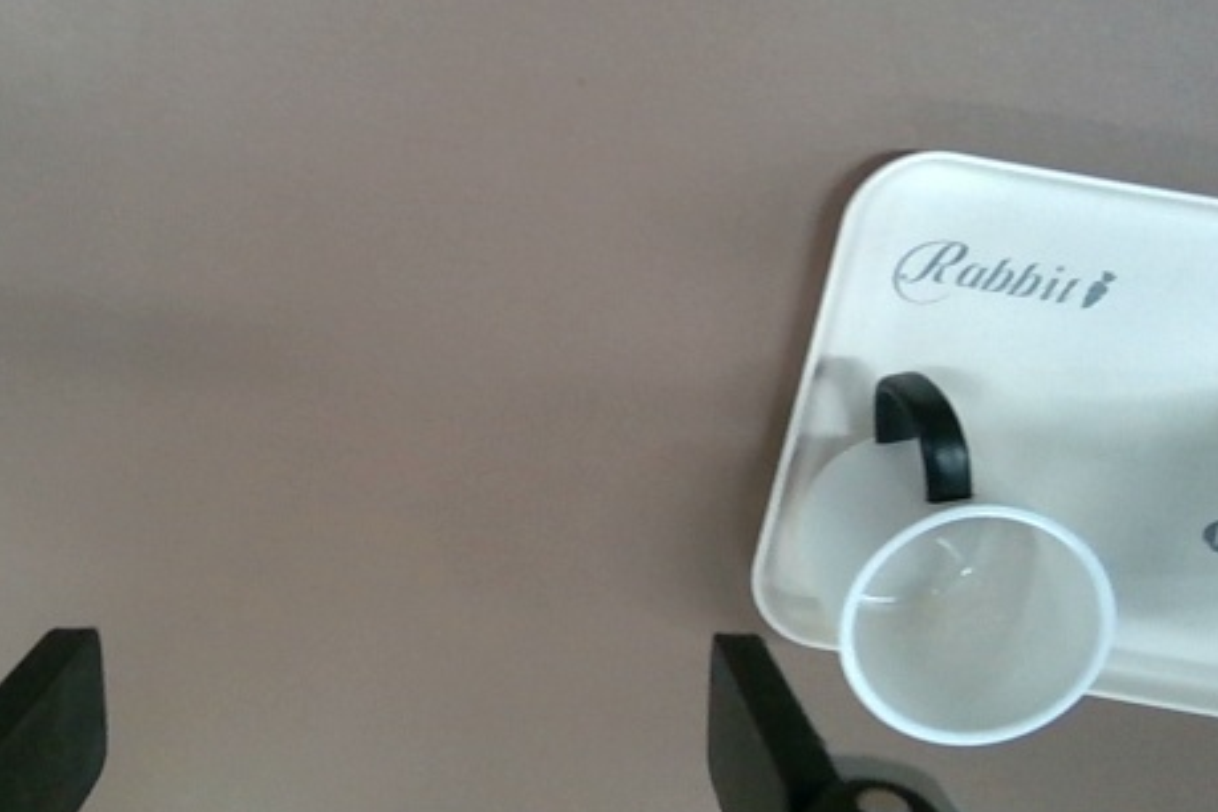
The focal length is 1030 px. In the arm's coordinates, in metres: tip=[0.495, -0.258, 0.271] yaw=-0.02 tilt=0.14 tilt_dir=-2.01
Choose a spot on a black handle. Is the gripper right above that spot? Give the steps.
Black handle: pixel (914, 409)
Where the gripper would land: (482, 306)
Offset right in the picture ~ 0.159 m
Offset up in the picture ~ -0.027 m
Picture right, in the arm's axes = (cos(yaw), sin(yaw)) = (cos(-0.02), sin(-0.02)) = (1.000, -0.020)
Picture up, in the arm's axes = (-sin(yaw), cos(yaw)) = (0.020, 1.000)
Move = offset right * picture right + offset up * picture up = 0.159 * (1.000, -0.020) + (-0.027) * (0.020, 1.000) = (0.158, -0.030) m
Target = tip + move = (0.495, -0.258) + (0.158, -0.030) = (0.653, -0.288) m
Length of the move = sqrt(0.158**2 + (-0.030)**2) = 0.161 m
Lined up (within 0.02 m)? 0.161 >= 0.02, so no
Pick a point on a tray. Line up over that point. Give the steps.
Tray: pixel (1113, 330)
Where the gripper would land: (482, 306)
Offset right in the picture ~ 0.260 m
Offset up in the picture ~ -0.013 m
Picture right, in the arm's axes = (cos(yaw), sin(yaw)) = (cos(-0.02), sin(-0.02)) = (1.000, -0.020)
Picture up, in the arm's axes = (-sin(yaw), cos(yaw)) = (0.020, 1.000)
Move = offset right * picture right + offset up * picture up = 0.260 * (1.000, -0.020) + (-0.013) * (0.020, 1.000) = (0.260, -0.018) m
Target = tip + move = (0.495, -0.258) + (0.260, -0.018) = (0.755, -0.276) m
Length of the move = sqrt(0.260**2 + (-0.018)**2) = 0.261 m
Lined up before the move (within 0.02 m)? 0.261 >= 0.02, so no
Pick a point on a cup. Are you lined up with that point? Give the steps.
Cup: pixel (972, 609)
Where the gripper would land: (482, 306)
Offset right in the picture ~ 0.206 m
Offset up in the picture ~ -0.130 m
Picture right, in the arm's axes = (cos(yaw), sin(yaw)) = (cos(-0.02), sin(-0.02)) = (1.000, -0.020)
Picture up, in the arm's axes = (-sin(yaw), cos(yaw)) = (0.020, 1.000)
Move = offset right * picture right + offset up * picture up = 0.206 * (1.000, -0.020) + (-0.130) * (0.020, 1.000) = (0.203, -0.134) m
Target = tip + move = (0.495, -0.258) + (0.203, -0.134) = (0.698, -0.392) m
Length of the move = sqrt(0.203**2 + (-0.134)**2) = 0.243 m
Lined up (within 0.02 m)? 0.243 >= 0.02, so no
